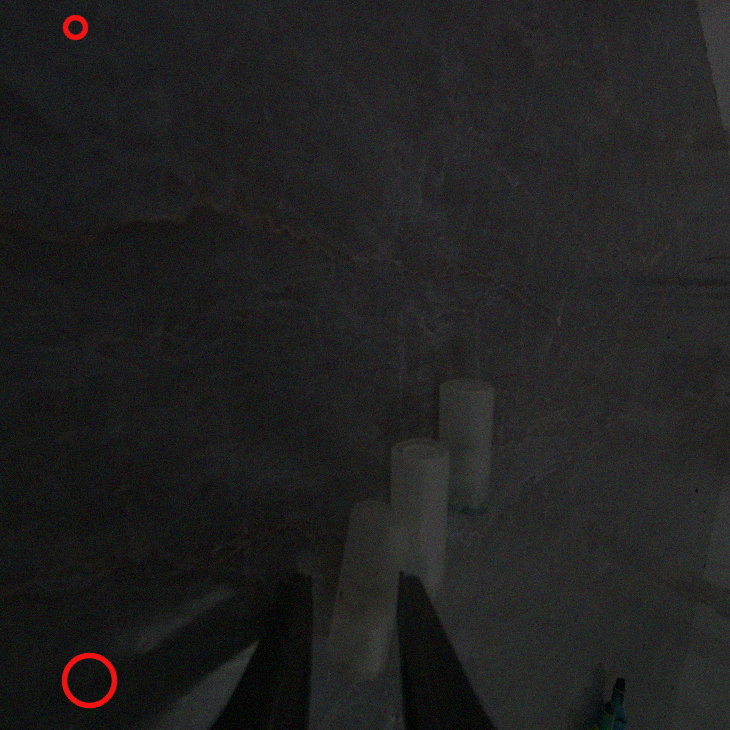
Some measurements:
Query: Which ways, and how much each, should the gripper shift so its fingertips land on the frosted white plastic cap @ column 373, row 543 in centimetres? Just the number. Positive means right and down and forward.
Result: (0.5, -0.9, 0.6)
